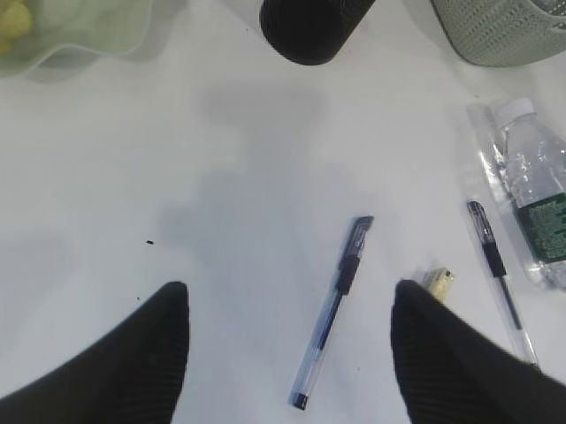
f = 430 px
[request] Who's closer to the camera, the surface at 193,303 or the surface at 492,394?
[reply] The surface at 492,394.
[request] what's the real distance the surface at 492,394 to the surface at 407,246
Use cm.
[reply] 29.6 centimeters.
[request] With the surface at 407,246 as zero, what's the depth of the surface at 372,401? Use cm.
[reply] -5.1 centimeters.
